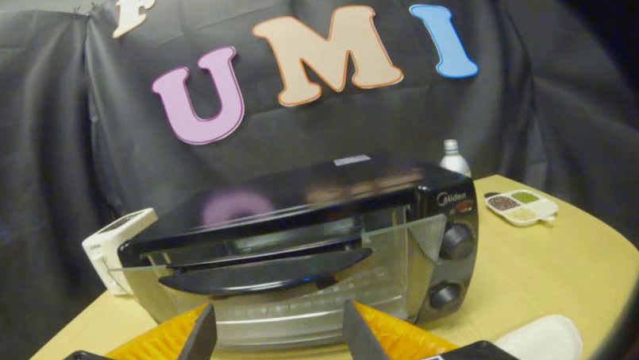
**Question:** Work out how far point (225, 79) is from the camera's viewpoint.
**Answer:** Roughly 66.0 cm.

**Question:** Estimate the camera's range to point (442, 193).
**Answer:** Roughly 19.8 cm.

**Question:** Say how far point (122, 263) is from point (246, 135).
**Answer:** Roughly 56.5 cm.

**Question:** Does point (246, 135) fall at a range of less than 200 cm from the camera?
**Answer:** Yes.

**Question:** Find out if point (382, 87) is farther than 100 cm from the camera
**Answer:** No.

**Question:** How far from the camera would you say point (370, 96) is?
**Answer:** Roughly 66.7 cm.

